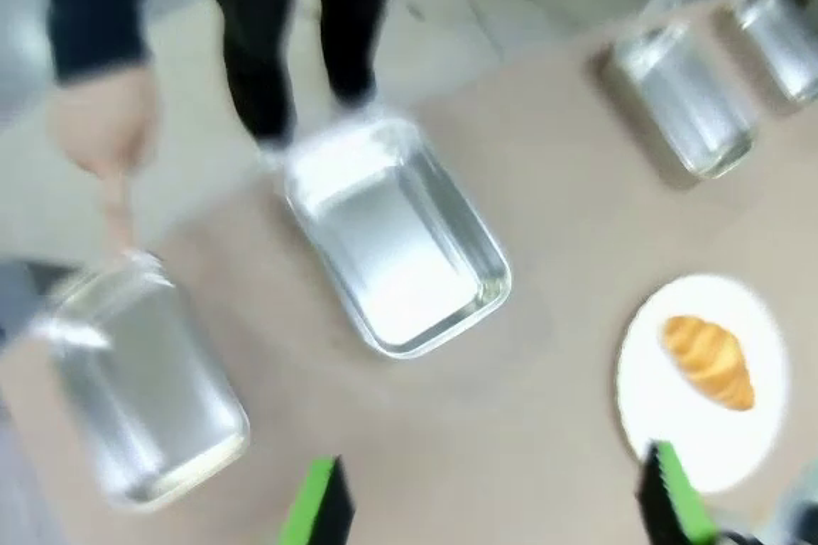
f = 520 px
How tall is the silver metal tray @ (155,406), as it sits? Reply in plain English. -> It stands 54 mm high.
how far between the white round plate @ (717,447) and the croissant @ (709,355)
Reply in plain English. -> Around 108 mm.
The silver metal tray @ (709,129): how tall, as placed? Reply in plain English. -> I'd say 40 mm.
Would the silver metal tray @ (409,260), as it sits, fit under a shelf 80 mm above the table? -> Yes.
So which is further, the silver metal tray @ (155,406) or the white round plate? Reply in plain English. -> The white round plate is the more distant one.
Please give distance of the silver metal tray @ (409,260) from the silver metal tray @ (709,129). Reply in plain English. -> Estimated: 402 mm.
